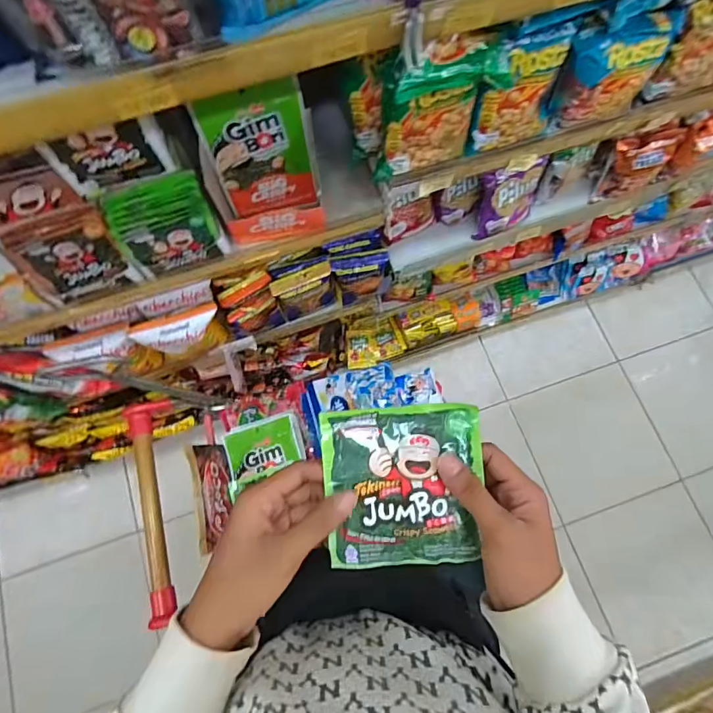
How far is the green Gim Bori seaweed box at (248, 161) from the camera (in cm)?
59.3
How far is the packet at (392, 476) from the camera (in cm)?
33.4
